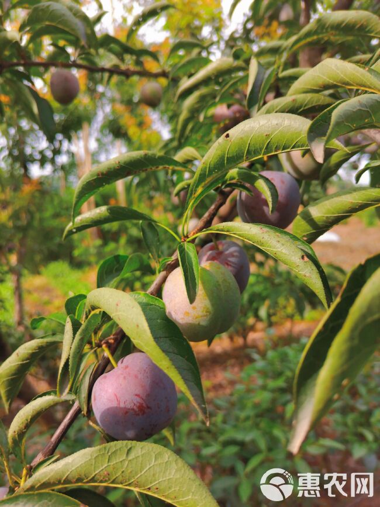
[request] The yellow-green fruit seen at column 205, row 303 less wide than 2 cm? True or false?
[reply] False.
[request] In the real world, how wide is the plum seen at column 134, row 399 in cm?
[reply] 5.0 cm.
